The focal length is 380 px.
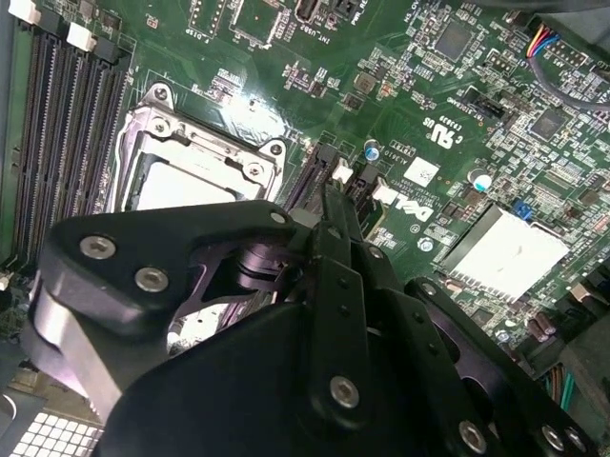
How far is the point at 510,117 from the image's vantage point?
16.5 cm

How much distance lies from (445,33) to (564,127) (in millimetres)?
71

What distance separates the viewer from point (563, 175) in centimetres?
17.9

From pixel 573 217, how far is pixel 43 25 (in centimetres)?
24.7

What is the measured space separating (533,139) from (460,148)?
3.2 centimetres

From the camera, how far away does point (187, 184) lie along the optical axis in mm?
181

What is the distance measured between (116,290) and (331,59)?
12.9cm

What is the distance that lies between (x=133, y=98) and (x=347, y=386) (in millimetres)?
156

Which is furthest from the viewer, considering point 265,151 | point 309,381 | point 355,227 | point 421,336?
point 265,151

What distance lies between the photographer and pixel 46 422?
0.760 feet

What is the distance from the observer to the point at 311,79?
16.1cm

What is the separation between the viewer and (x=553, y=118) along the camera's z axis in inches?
6.48

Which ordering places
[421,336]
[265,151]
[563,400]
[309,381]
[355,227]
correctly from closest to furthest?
1. [309,381]
2. [421,336]
3. [355,227]
4. [265,151]
5. [563,400]

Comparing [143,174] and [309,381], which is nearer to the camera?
[309,381]

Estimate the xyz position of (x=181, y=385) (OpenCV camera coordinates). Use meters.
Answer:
(-0.019, 0.025, 0.060)

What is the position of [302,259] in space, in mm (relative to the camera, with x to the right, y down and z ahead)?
(0, 11, 120)

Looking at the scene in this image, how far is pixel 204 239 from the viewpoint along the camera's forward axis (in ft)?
0.303

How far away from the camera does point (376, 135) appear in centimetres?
17.2

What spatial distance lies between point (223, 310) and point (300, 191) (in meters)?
0.097

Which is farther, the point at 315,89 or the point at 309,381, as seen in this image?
the point at 315,89

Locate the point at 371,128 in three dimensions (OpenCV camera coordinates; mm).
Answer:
(31, -44, 171)

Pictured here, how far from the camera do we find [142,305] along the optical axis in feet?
0.219

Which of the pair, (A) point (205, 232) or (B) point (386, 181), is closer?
(A) point (205, 232)
